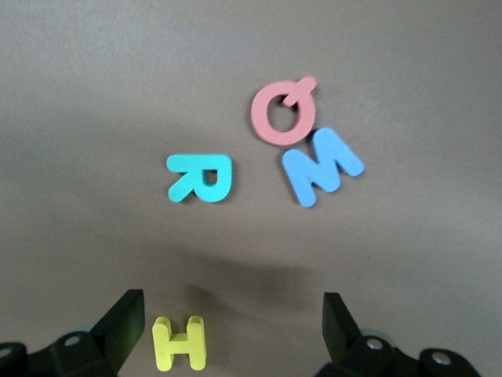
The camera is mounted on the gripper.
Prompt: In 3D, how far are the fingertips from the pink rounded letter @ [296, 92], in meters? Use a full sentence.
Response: The gap between the jaw tips and the pink rounded letter @ [296, 92] is about 0.117 meters.

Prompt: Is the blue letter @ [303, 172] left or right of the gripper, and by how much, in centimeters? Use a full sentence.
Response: The lateral shift required before the jaws line up with the blue letter @ [303, 172] is 3.7 centimeters right.

